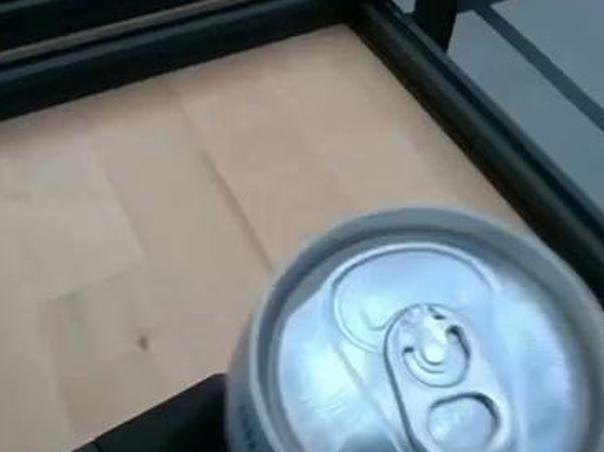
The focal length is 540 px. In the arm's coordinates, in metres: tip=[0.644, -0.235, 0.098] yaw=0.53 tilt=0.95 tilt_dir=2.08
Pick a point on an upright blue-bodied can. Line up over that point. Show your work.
Upright blue-bodied can: at (426, 390)
Where the gripper would land: (405, 386)
Error right in the picture: about -0.001 m
Error up in the picture: about -0.013 m
Picture right, in the arm's axes = (cos(yaw), sin(yaw)) = (cos(0.53), sin(0.53)) = (0.863, 0.506)
Picture up, in the arm's axes = (-sin(yaw), cos(yaw)) = (-0.506, 0.863)
Move = error right * picture right + error up * picture up = -0.001 * (0.863, 0.506) + (-0.013) * (-0.506, 0.863) = (0.006, -0.012) m
Target = tip + move = (0.644, -0.235) + (0.006, -0.012) = (0.650, -0.247) m
Distance to move = sqrt(0.006^2 + (-0.012)^2) = 0.013 m
Lined up already (within 0.02 m)? 0.013 < 0.02, so yes
